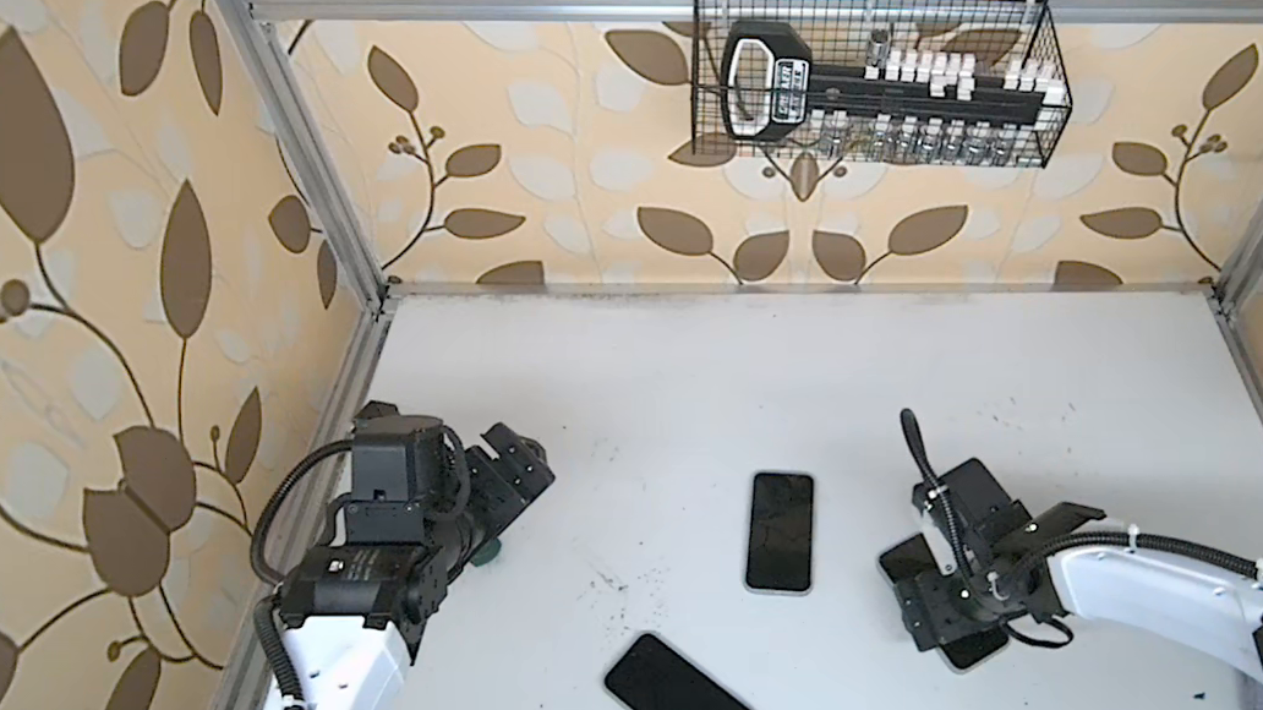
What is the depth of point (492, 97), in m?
1.040
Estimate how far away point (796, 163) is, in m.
1.110
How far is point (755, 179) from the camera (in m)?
1.128
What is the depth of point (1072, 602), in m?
0.644
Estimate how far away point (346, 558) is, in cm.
55.2
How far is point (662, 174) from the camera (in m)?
1.115
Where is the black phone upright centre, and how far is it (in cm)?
(780, 528), 98.7 cm
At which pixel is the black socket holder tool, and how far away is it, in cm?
(909, 105), 84.6 cm
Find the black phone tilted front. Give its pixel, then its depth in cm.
(688, 706), 86.9 cm
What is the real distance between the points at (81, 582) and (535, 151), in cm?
63.8
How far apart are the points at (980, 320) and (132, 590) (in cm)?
98.8
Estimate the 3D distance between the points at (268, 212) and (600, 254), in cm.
39.8
